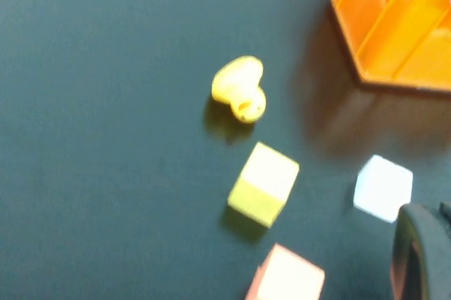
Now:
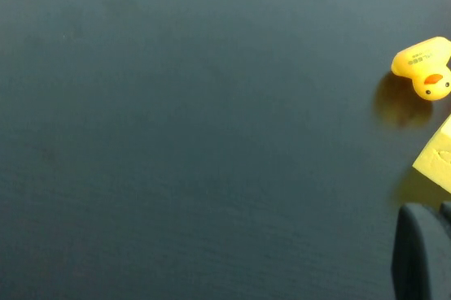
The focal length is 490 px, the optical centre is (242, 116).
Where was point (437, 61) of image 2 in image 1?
[247, 88]
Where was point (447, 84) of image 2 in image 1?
[258, 109]
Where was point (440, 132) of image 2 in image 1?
[241, 176]
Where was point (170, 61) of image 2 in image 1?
out of view
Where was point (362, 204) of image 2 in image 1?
[175, 261]
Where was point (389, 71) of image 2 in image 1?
[211, 94]
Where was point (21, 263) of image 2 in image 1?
out of view
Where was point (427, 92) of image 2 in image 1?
[243, 117]
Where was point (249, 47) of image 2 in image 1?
[63, 102]
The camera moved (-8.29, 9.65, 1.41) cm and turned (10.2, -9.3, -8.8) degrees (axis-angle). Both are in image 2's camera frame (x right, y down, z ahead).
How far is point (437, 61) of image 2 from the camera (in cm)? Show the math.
In image 1: (247, 88)
Lens distortion: small
Corrected for the turn = (247, 88) rotated by (-10.2, 9.3, 8.8) degrees = (325, 183)
Shift in y = 183 - 61 = 122 px
Pixels from centre = 183 - 116 = 67 px
Depth = (focal length * move down - pixels from centre * move ahead) / shift = (490 * 9.65 - 67 * 1.41) / 122 = (4728.5 - 94.47) / 122 = 4634.03 / 122 = 38.0 cm
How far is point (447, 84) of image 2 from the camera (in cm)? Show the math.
In image 1: (258, 109)
Lens distortion: small
Corrected for the turn = (258, 109) rotated by (-10.2, 9.3, 8.8) degrees = (334, 206)
Shift in y = 206 - 84 = 122 px
Pixels from centre = 206 - 116 = 90 px
Depth = (focal length * move down - pixels from centre * move ahead) / shift = (490 * 9.65 - 90 * 1.41) / 122 = (4728.5 - 126.9) / 122 = 4601.6 / 122 = 37.7 cm
